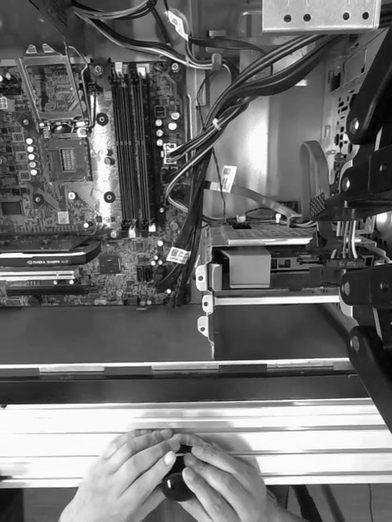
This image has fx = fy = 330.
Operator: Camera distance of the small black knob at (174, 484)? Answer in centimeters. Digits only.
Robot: 39.1
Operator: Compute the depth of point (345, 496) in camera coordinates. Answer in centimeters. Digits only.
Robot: 111.1
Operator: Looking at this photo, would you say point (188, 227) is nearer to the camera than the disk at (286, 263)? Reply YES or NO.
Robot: NO.
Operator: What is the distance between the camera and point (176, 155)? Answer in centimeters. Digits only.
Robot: 29.0
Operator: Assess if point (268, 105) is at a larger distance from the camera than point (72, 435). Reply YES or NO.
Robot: NO.
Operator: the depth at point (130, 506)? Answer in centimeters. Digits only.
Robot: 39.3
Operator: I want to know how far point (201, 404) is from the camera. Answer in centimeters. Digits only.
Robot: 42.9
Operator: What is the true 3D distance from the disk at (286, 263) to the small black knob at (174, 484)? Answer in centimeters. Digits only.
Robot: 33.6
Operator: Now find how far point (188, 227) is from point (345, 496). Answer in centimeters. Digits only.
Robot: 129.4
